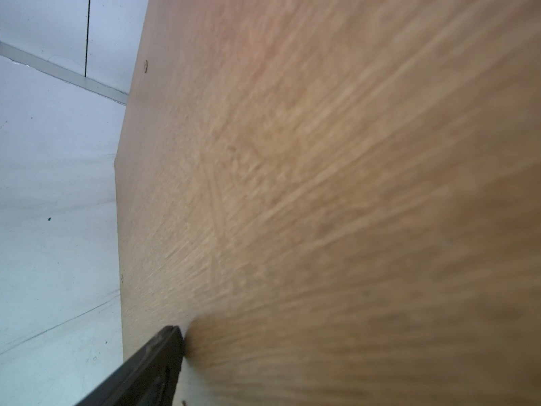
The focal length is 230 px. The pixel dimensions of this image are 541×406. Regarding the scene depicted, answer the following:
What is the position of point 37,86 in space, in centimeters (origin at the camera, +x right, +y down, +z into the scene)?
(-34.9, -16.4, 34.4)

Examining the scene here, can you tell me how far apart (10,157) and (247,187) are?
15.00 inches

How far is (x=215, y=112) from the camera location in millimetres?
77

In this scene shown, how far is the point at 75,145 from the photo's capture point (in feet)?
1.099

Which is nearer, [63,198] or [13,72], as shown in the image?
[63,198]

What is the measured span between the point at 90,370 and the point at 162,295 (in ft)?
0.639

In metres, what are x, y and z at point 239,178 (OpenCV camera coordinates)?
(-0.009, -0.007, 0.066)

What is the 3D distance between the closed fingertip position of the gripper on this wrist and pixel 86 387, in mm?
252

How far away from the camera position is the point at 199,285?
0.093 m

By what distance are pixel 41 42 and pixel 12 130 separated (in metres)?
0.128

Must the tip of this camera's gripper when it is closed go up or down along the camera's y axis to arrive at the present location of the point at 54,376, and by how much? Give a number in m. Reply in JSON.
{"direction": "down", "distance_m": 0.102}

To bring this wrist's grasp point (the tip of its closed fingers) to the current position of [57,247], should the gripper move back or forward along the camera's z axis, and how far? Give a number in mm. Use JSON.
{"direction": "forward", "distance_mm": 169}

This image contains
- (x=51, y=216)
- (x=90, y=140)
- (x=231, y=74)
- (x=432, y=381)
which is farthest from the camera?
(x=90, y=140)

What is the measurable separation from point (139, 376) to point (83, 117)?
427mm

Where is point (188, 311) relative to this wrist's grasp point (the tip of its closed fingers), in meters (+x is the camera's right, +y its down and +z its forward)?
(-0.038, -0.006, 0.005)

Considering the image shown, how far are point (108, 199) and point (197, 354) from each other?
313 millimetres

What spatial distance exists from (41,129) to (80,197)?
0.108m

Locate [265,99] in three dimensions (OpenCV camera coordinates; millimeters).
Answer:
(-1, -24, 57)

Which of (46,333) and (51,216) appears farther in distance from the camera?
(51,216)

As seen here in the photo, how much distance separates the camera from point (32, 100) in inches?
13.00

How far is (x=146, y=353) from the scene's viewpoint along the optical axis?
7.9cm

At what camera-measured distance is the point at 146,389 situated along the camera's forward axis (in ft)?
0.251

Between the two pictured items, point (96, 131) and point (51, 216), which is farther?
point (96, 131)

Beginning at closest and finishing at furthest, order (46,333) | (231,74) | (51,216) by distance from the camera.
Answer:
(231,74) < (46,333) < (51,216)

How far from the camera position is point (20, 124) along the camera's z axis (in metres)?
0.304

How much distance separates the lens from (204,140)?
8.4 cm

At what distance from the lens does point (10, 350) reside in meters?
0.209
